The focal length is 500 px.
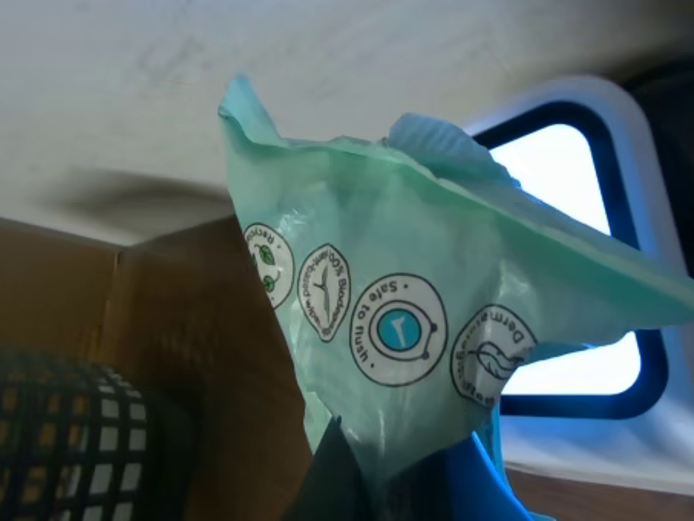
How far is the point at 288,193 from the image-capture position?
0.088m

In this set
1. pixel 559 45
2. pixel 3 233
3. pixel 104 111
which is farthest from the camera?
pixel 3 233

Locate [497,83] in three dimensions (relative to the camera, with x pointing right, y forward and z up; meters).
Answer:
(0.067, 0.214, 0.078)

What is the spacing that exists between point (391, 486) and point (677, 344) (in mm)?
84

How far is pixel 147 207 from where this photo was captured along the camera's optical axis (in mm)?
565

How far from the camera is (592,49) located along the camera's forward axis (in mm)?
180

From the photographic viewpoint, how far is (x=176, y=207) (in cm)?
53.9

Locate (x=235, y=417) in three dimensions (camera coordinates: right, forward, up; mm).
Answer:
(-89, 410, -127)

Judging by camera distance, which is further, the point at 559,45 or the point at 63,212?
the point at 63,212

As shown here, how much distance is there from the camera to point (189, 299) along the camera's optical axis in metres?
0.549

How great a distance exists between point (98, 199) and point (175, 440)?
281mm

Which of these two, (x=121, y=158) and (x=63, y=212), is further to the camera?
(x=63, y=212)

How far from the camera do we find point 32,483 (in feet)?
1.213

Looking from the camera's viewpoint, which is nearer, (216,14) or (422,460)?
(422,460)

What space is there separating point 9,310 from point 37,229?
0.125 metres

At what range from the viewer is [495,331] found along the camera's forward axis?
0.073 meters

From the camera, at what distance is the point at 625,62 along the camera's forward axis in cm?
18.4

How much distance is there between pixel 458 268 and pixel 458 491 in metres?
0.031

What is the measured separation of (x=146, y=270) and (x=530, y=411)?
64.4cm

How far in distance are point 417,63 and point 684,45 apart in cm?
10.1

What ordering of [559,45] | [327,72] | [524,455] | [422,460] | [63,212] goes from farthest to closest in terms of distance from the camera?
[63,212] → [327,72] → [559,45] → [524,455] → [422,460]

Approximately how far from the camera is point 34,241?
0.777 m

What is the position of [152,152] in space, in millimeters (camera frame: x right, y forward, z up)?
(-144, 381, 81)
